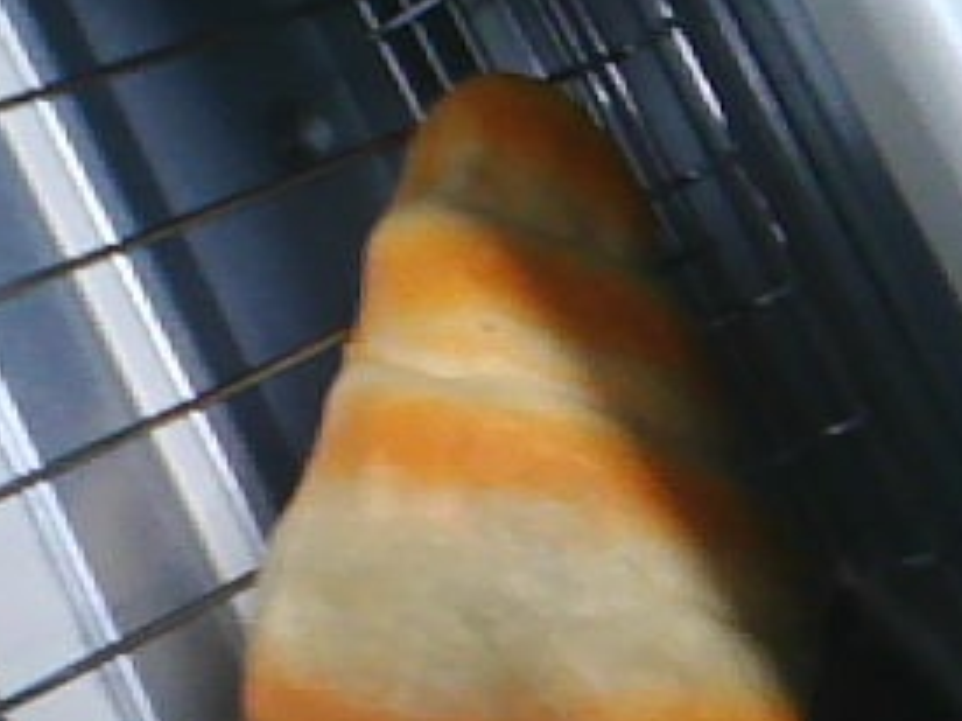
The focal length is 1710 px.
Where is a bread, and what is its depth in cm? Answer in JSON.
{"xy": [522, 715], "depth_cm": 19.7}
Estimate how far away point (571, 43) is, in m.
0.342
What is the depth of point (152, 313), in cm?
27.7
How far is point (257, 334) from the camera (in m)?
0.289
